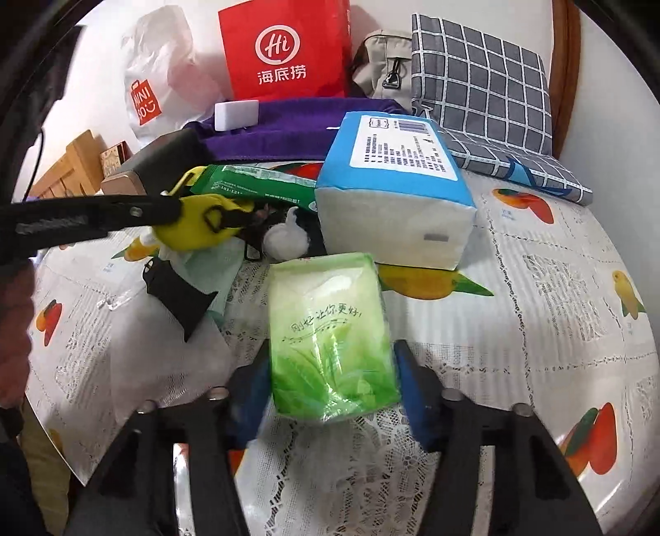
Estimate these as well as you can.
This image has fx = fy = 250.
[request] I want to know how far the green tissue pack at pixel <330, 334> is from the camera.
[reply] 104 mm.
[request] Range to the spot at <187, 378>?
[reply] 117 mm.
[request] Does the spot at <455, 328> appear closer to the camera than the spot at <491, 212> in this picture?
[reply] Yes.
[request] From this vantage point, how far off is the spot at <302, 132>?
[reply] 243 mm.
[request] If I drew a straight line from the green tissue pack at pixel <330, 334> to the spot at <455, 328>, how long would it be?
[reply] 74 mm.
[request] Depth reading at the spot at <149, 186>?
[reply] 204 mm.
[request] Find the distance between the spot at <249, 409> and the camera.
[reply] 73 mm.
